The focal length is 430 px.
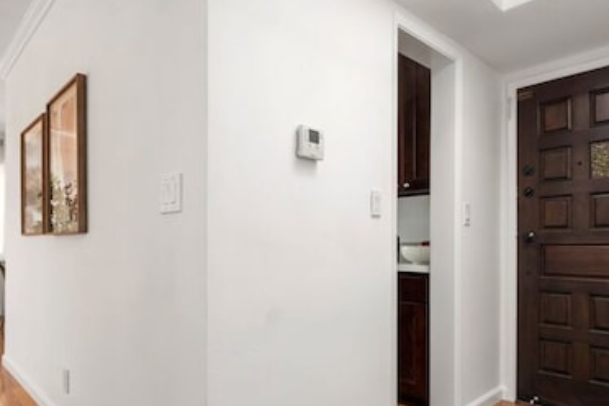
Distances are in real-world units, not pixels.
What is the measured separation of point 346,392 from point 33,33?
2867 mm

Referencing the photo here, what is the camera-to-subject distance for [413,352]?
2.70 metres

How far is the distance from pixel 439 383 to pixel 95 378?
1.87 m

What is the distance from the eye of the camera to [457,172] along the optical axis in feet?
8.52

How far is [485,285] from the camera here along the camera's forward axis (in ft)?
9.31

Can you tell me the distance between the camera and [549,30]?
2613 millimetres

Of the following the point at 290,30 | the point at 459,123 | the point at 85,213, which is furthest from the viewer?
the point at 459,123

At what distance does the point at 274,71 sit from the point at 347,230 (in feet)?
2.24

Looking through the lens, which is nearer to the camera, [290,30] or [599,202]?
[290,30]

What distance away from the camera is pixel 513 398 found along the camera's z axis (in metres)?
2.92

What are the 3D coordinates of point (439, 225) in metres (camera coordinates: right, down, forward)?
(0.75, 0.14, 2.61)

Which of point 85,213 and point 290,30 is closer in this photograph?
point 290,30

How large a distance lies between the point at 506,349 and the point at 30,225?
3.27 metres

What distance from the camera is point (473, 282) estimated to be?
2.71 metres

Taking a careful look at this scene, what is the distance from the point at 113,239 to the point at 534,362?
2.66 metres

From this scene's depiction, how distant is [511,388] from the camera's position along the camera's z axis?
115 inches

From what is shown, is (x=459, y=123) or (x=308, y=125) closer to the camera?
(x=308, y=125)

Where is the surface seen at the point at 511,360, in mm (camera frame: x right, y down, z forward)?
(1332, 1049, 2954)

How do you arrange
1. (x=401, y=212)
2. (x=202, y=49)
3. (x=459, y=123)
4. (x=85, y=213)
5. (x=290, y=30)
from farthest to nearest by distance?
1. (x=401, y=212)
2. (x=459, y=123)
3. (x=85, y=213)
4. (x=290, y=30)
5. (x=202, y=49)

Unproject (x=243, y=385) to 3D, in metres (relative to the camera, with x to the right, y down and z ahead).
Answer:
(-0.20, 0.58, 1.32)

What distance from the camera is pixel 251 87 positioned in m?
1.42

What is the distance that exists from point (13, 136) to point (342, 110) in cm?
279

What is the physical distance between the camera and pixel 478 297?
9.02 feet
